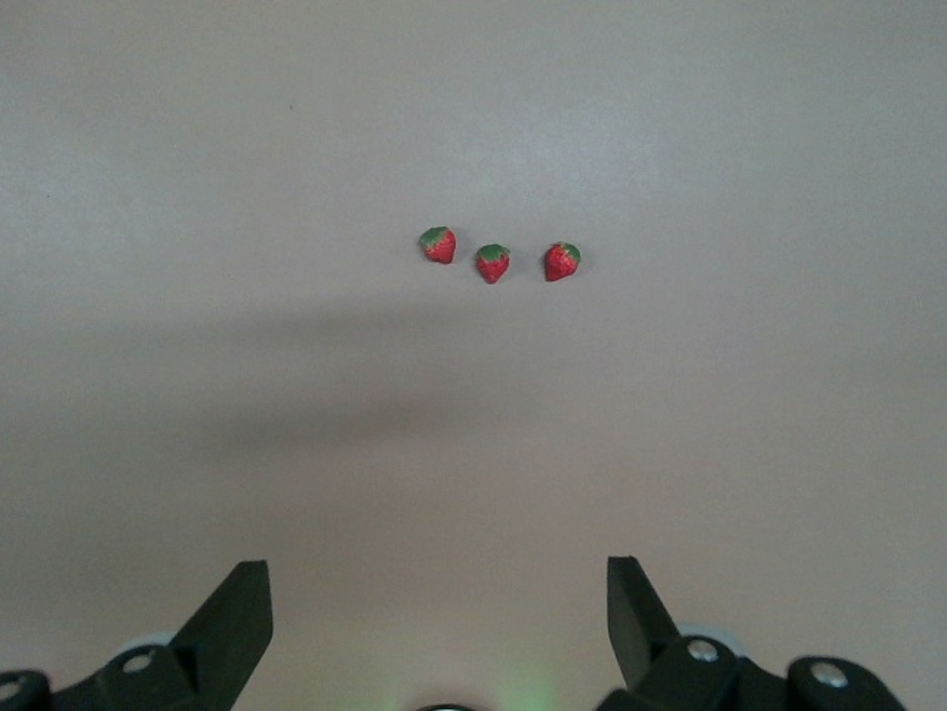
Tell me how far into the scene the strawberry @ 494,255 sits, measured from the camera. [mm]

about 537mm

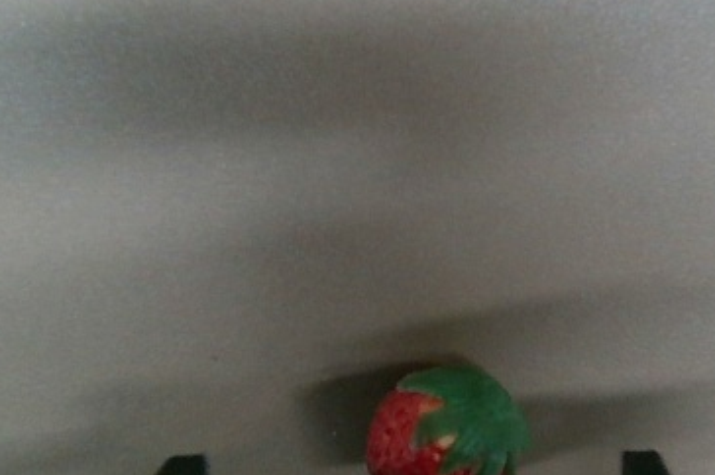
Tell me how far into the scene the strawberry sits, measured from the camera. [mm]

about 142mm

